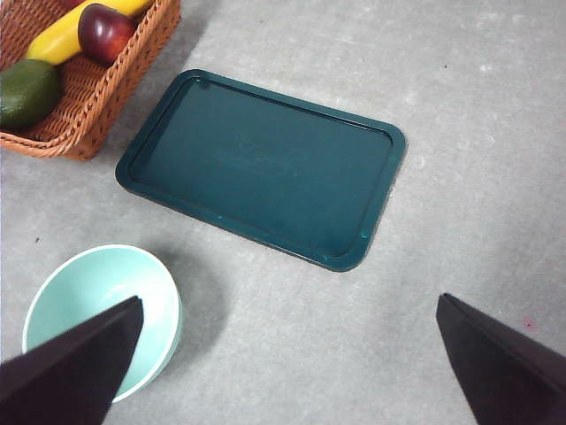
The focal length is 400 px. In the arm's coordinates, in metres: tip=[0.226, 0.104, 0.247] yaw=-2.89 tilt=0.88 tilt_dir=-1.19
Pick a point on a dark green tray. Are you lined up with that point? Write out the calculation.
Dark green tray: at (289, 173)
Where the gripper would land if lowered straight down: (331, 384)
Gap right in the image ≈ -0.034 m
Gap up in the image ≈ 0.194 m
Image right, in the arm's axes = (cos(yaw), sin(yaw)) = (cos(-2.89), sin(-2.89)) = (-0.969, -0.249)
Image up, in the arm's axes = (-sin(yaw), cos(yaw)) = (0.249, -0.969)
Move = gap right × image right + gap up × image up = -0.034 × (-0.969, -0.249) + 0.194 × (0.249, -0.969) = (0.081, -0.180) m
New position = tip + move = (0.226, 0.104) + (0.081, -0.180) = (0.307, -0.076) m
Length of the move = √(0.081² + (-0.180)²) = 0.197 m
Lined up (within 0.02 m)? 0.197 ≥ 0.02, so no
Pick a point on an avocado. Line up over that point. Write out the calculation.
Avocado: at (30, 84)
Where the gripper would land if lowered straight down: (331, 384)
Gap right in the image ≈ -0.303 m
Gap up in the image ≈ 0.287 m
Image right, in the arm's axes = (cos(yaw), sin(yaw)) = (cos(-2.89), sin(-2.89)) = (-0.969, -0.249)
Image up, in the arm's axes = (-sin(yaw), cos(yaw)) = (0.249, -0.969)
Move = gap right × image right + gap up × image up = -0.303 × (-0.969, -0.249) + 0.287 × (0.249, -0.969) = (0.365, -0.203) m
New position = tip + move = (0.226, 0.104) + (0.365, -0.203) = (0.591, -0.099) m
Length of the move = √(0.365² + (-0.203)²) = 0.418 m
Lined up before moving (within 0.02 m)? 0.418 ≥ 0.02, so no
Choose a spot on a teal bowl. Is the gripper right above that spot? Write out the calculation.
Teal bowl: at (104, 274)
Where the gripper would land if lowered straight down: (331, 384)
Gap right in the image ≈ -0.192 m
Gap up in the image ≈ 0.084 m
Image right, in the arm's axes = (cos(yaw), sin(yaw)) = (cos(-2.89), sin(-2.89)) = (-0.969, -0.249)
Image up, in the arm's axes = (-sin(yaw), cos(yaw)) = (0.249, -0.969)
Move = gap right × image right + gap up × image up = -0.192 × (-0.969, -0.249) + 0.084 × (0.249, -0.969) = (0.207, -0.034) m
New position = tip + move = (0.226, 0.104) + (0.207, -0.034) = (0.433, 0.070) m
Length of the move = √(0.207² + (-0.034)²) = 0.210 m
Lined up (within 0.02 m)? 0.210 ≥ 0.02, so no
